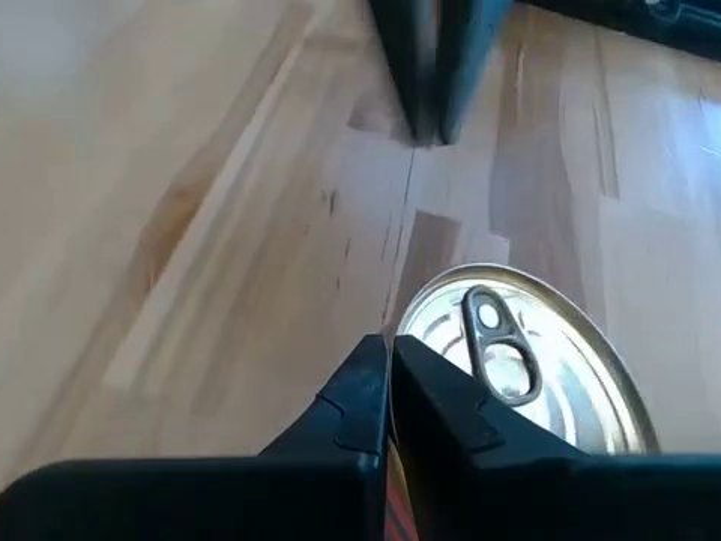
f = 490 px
### Could you estimate how far pixel (117, 411) is from the camera, in cm?
15.2

### Could you estimate how far pixel (30, 158) is from the camera, in cm?
19.9

### Could you estimate how far pixel (173, 166) is from the camera, in cm?
21.0

### Could you estimate how far pixel (147, 38) is from the camera, in cm?
25.5

